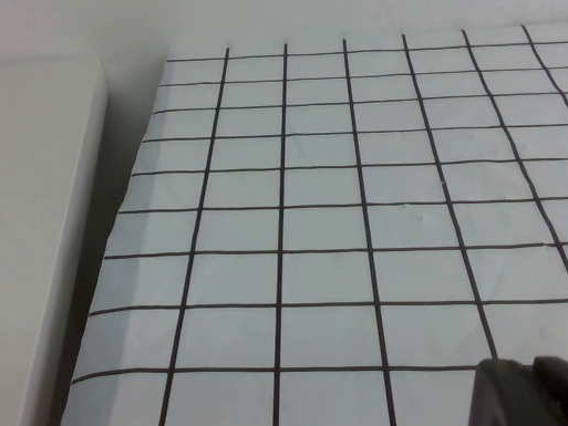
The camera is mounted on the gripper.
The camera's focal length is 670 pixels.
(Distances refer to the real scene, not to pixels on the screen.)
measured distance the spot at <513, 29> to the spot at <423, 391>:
39.3 centimetres.
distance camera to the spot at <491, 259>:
36.0 centimetres.
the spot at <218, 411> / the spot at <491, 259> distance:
16.5 centimetres.
